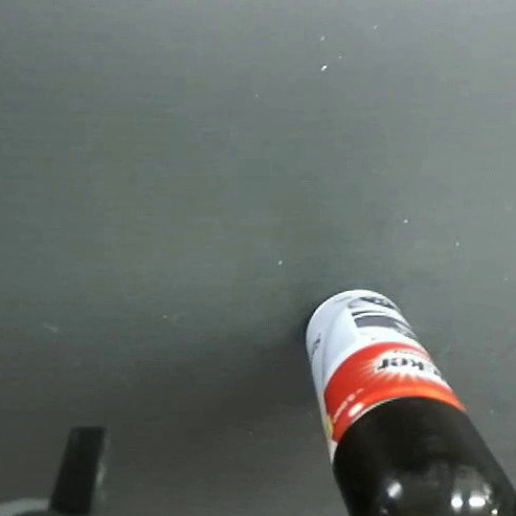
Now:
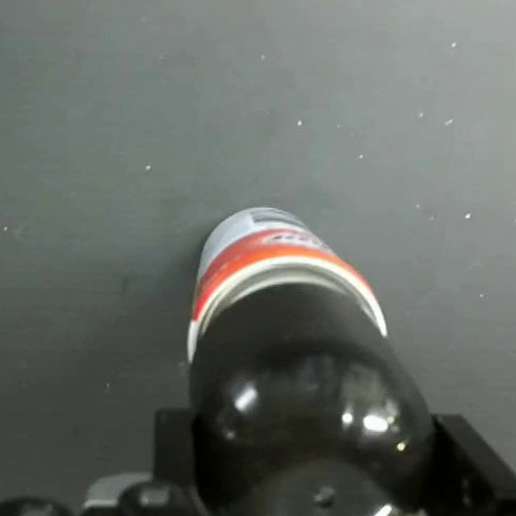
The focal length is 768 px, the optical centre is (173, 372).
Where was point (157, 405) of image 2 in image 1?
[290, 446]
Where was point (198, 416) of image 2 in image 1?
moved
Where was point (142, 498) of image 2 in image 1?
on the gripper
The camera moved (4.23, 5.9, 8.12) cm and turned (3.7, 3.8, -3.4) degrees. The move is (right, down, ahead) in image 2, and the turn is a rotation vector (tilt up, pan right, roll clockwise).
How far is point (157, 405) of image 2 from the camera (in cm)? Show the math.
Match in image 1: (290, 446)
Lens distortion: small
Without the rotation = (290, 446) rotated by (-3.7, -3.8, 3.4) degrees = (233, 501)
Shift in y = 501 - 405 = 96 px
Pixels from centre = 501 - 372 = 129 px
Depth = (focal length × move down - pixels from centre × move ahead) / shift = (768 × 5.9 - 129 × 8.12) / 96 = (4531.2 - 1047.48) / 96 = 3483.72 / 96 = 36.3 cm
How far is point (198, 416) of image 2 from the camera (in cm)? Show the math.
Match in image 1: it moved, so can't triangulate
Depth ≈ 16.0 cm
